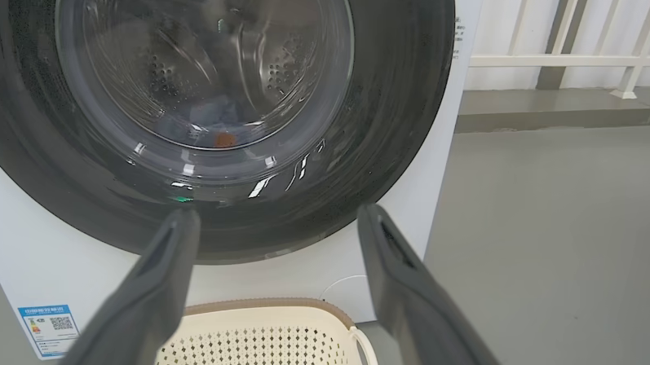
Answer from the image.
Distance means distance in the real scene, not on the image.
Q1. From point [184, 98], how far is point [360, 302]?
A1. roughly 15.7 inches

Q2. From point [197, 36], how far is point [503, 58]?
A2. roughly 50.3 inches

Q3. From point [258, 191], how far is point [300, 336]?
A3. roughly 8.8 inches

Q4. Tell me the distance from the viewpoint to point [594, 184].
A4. roughly 44.1 inches

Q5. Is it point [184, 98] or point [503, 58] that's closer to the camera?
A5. point [184, 98]

